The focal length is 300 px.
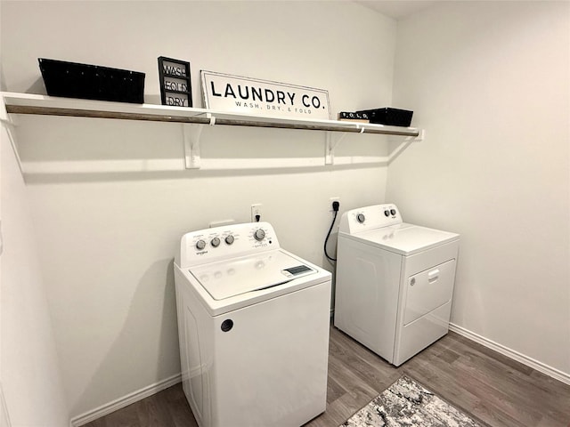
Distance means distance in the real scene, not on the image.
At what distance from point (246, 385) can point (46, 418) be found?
72 centimetres

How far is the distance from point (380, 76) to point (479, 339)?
7.08ft

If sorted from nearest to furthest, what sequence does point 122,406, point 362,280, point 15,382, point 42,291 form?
point 15,382
point 42,291
point 122,406
point 362,280

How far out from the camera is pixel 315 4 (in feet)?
6.44

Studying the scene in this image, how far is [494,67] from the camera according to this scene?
1.93 meters

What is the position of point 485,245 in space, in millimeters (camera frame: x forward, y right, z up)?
(2090, 1405, -227)

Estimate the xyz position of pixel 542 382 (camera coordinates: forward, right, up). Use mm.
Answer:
(1821, 1572, -1035)

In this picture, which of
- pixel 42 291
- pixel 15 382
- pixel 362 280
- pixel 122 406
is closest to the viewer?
pixel 15 382

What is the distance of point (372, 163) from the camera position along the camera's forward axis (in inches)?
100

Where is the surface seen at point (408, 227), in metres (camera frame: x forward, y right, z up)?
(2.38, 0.98, -0.11)

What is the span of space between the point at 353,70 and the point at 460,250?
61.8 inches

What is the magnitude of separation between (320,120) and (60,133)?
1.31 m

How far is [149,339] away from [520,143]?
2512 mm

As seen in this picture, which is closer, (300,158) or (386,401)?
(386,401)

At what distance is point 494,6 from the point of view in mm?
1876

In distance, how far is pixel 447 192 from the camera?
2.26m

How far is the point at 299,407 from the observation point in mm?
1491

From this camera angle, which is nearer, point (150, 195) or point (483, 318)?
point (150, 195)

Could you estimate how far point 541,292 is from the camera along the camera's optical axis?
6.13 feet

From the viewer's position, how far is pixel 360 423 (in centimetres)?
155

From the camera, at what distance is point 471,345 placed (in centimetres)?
217

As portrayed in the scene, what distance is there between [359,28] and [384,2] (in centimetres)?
22

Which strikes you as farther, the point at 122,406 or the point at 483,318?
the point at 483,318
